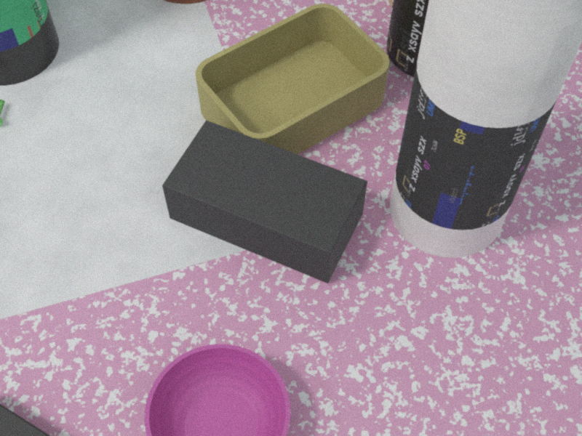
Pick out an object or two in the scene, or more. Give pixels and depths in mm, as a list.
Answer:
- tray (295, 80): 688 mm

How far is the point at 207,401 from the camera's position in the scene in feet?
1.755

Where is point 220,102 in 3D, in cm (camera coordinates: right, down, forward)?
(-5.5, -9.0, 62.3)

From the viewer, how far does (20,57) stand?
0.668m

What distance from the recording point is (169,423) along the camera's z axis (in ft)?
1.706

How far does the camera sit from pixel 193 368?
0.532 metres

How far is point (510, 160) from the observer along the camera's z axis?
499 millimetres

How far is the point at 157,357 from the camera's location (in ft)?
1.824

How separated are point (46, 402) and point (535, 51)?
380 millimetres

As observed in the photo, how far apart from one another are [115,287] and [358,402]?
0.194 metres

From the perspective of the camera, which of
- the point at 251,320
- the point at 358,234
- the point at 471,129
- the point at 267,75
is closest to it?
the point at 471,129

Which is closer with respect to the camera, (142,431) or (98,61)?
(142,431)

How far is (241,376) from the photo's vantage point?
53.6 centimetres

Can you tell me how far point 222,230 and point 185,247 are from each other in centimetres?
3.3

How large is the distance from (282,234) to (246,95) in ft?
0.562

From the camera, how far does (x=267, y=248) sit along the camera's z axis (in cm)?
58.4

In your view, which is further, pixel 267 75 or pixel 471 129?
pixel 267 75

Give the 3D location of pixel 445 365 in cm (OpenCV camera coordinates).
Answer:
(10.7, 10.2, 55.3)
